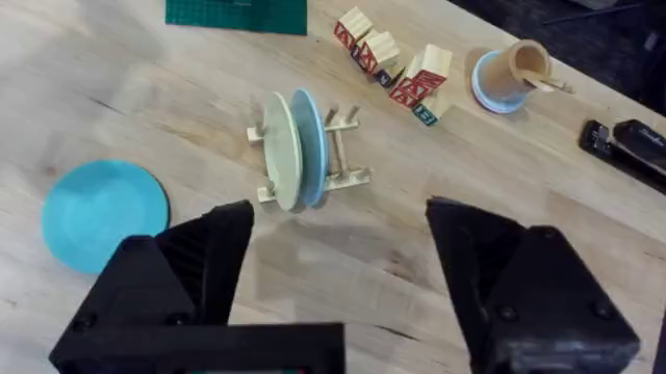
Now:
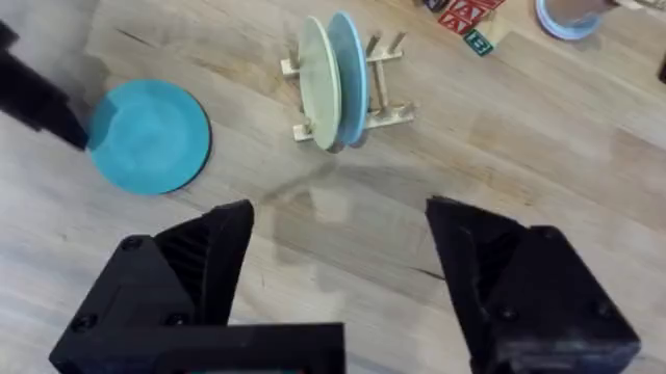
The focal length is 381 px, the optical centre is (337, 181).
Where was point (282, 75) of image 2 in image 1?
[248, 141]
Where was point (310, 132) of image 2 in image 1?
[273, 194]
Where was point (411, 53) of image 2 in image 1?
[366, 123]
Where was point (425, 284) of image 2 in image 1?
[386, 341]
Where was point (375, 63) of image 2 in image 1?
[333, 131]
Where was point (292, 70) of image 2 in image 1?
[257, 137]
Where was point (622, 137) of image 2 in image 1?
[554, 197]
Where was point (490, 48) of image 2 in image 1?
[435, 119]
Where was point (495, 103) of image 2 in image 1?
[443, 167]
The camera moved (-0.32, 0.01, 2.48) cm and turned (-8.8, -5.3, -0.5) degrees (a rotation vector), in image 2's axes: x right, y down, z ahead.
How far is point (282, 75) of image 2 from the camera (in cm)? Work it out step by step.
In image 1: (248, 141)
Lens distortion: small
Without the rotation = (248, 141) rotated by (8.8, 5.3, 0.5) degrees = (283, 81)
Parallax in y = 81 - 75 = 6 px, too small to triangulate
Depth by eye ≈ 39.9 cm
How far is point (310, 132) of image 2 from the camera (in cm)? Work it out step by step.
In image 1: (273, 194)
Lens distortion: small
Without the rotation = (273, 194) rotated by (8.8, 5.3, 0.5) degrees = (309, 135)
Parallax in y = 135 - 132 = 3 px, too small to triangulate
Depth by eye ≈ 38.1 cm
